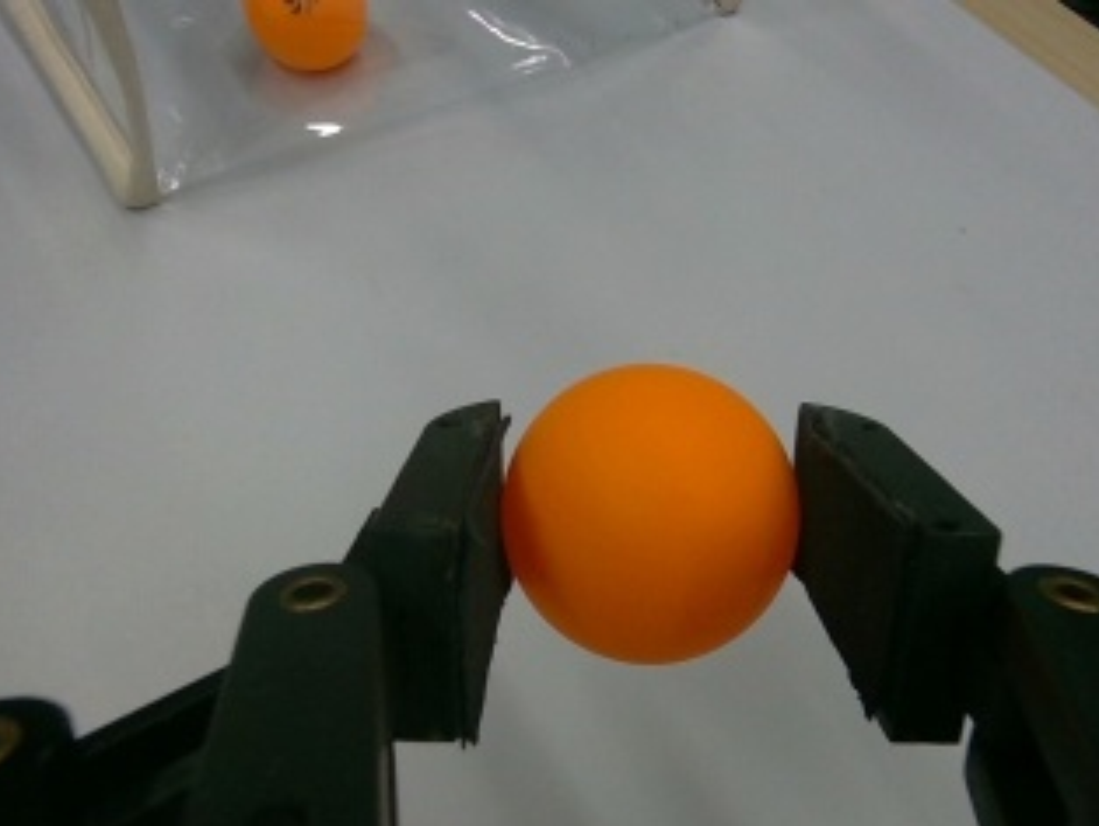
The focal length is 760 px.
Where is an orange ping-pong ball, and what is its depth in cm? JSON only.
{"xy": [645, 498], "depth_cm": 7.9}
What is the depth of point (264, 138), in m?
0.25
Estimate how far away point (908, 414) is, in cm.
22.6
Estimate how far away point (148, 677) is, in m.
0.17
